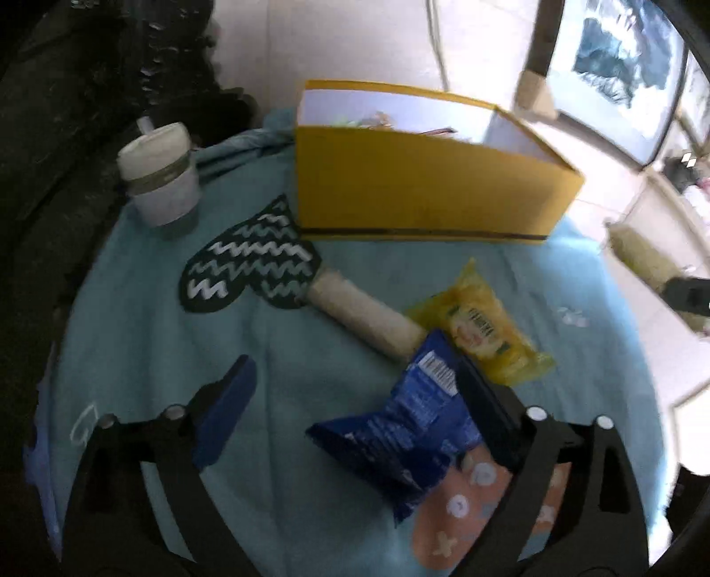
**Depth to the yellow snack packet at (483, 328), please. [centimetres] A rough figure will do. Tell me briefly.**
The yellow snack packet at (483, 328) has a depth from the camera of 17 centimetres.

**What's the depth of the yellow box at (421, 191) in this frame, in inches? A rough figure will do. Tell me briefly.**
The range from the camera to the yellow box at (421, 191) is 9 inches.

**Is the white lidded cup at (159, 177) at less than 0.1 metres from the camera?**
no

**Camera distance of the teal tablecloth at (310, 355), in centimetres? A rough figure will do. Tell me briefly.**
The distance from the camera to the teal tablecloth at (310, 355) is 20 centimetres.

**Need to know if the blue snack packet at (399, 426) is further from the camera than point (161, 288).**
no

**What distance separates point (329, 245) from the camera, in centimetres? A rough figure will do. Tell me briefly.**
The distance from the camera to point (329, 245) is 27 centimetres.

